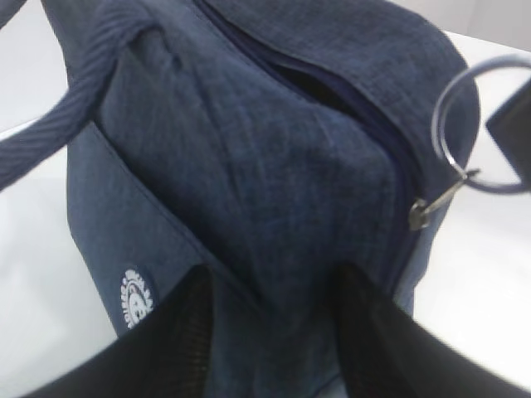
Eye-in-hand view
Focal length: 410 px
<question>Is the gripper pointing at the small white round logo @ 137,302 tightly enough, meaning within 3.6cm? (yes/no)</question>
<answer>No</answer>
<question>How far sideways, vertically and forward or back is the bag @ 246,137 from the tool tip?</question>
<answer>Left: 0.8cm / up: 4.9cm / forward: 0.6cm</answer>
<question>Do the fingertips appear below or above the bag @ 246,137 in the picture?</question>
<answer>Below</answer>
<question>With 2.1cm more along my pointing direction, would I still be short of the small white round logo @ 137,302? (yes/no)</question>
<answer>Yes</answer>
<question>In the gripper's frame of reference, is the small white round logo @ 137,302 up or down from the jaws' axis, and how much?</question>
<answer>Down: 3.5cm</answer>
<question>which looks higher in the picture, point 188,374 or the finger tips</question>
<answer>The finger tips</answer>
